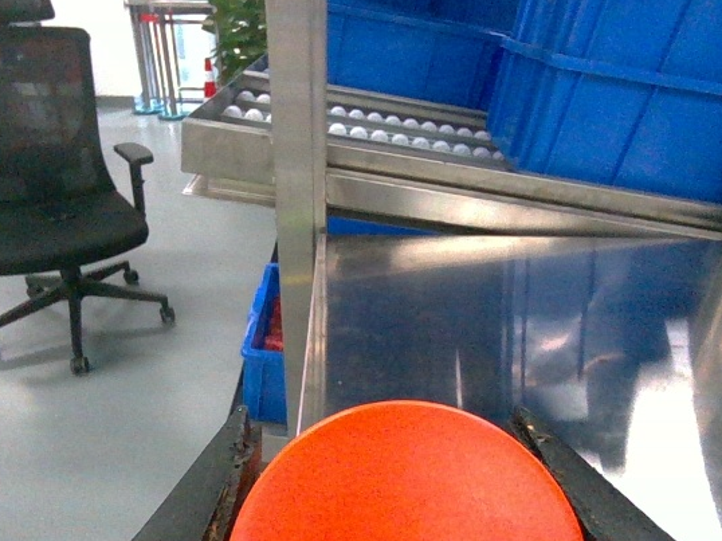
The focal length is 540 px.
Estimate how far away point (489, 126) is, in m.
1.013
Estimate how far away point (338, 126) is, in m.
0.924
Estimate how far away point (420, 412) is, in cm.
7.3
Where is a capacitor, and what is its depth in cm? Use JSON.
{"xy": [411, 518], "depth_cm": 6.5}
